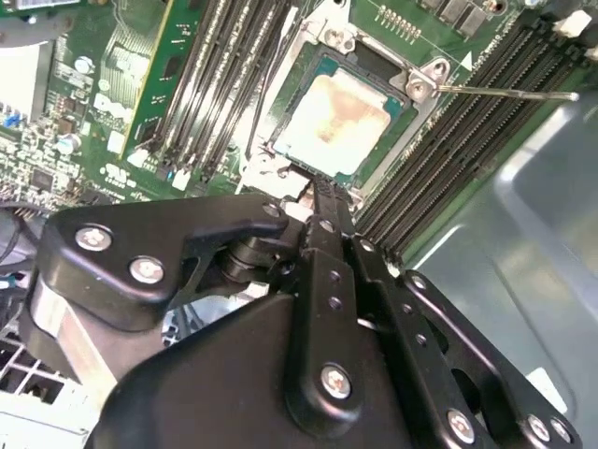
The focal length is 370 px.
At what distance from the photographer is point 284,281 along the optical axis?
10.4 cm

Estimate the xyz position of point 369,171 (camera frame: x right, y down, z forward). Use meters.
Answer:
(0.040, -0.028, 0.203)

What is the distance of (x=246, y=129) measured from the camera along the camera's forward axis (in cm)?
19.3

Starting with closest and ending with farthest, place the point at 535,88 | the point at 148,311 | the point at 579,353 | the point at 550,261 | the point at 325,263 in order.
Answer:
1. the point at 148,311
2. the point at 325,263
3. the point at 579,353
4. the point at 550,261
5. the point at 535,88

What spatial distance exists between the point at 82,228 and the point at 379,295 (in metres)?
0.070

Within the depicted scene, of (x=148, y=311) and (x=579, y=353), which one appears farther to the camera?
(x=579, y=353)

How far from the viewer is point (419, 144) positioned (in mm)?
195

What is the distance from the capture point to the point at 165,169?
0.191m

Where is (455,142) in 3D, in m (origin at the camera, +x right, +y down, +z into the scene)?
(0.082, -0.042, 0.192)

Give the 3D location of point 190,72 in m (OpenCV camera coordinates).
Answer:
(-0.051, -0.071, 0.175)

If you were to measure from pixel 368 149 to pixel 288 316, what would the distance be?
0.128 meters

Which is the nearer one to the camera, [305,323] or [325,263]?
[305,323]

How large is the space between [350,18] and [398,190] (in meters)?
0.093

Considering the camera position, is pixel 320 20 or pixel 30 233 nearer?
pixel 320 20

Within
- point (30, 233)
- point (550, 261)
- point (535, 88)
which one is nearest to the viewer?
point (550, 261)

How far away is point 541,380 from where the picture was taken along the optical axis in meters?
0.137

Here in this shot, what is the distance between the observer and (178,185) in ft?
0.636

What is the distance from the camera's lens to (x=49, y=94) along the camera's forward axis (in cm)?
18.6

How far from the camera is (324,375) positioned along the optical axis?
2.44 inches

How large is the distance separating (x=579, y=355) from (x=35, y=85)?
0.257 metres

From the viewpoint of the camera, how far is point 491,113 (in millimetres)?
184

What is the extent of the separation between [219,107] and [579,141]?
172 mm
